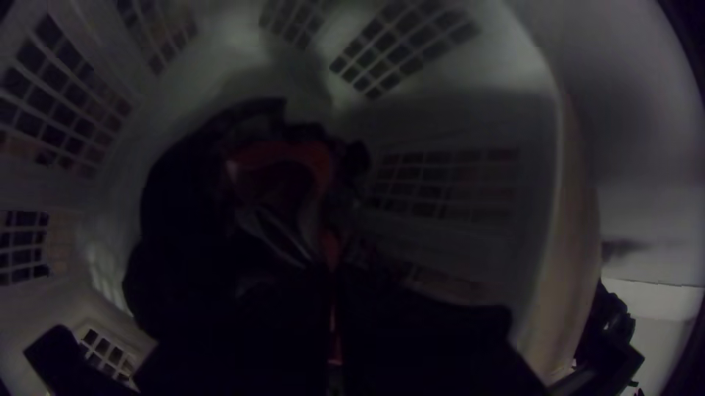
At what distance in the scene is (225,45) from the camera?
0.277 meters

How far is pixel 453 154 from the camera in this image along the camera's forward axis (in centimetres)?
24.7

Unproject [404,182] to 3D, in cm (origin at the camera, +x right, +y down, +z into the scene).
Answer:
(8.1, -2.4, 28.7)

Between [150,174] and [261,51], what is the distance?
22.2 cm

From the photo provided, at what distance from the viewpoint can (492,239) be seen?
0.580 ft

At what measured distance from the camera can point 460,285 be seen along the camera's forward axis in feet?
0.595

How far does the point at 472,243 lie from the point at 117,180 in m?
0.400

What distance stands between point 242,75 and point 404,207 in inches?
10.69

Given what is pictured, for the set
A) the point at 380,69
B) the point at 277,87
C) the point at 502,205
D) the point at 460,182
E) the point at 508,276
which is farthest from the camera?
the point at 277,87

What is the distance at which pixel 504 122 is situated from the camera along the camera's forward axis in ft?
0.669

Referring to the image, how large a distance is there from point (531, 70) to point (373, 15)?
172mm

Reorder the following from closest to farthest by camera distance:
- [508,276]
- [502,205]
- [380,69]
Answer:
[508,276]
[502,205]
[380,69]

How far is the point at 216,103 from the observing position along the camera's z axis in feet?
0.956

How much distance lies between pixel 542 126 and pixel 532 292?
14.7 cm

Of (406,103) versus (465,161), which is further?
(406,103)

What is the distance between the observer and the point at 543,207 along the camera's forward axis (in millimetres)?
148

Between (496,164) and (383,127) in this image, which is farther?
(383,127)

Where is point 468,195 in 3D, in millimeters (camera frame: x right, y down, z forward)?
(126, -7, 214)

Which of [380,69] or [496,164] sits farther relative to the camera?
[380,69]

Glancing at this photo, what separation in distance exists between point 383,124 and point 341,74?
0.090 metres

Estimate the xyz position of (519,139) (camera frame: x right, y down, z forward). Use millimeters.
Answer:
(173, -59, 185)

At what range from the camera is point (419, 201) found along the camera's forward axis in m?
0.260

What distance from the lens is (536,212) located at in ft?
0.498
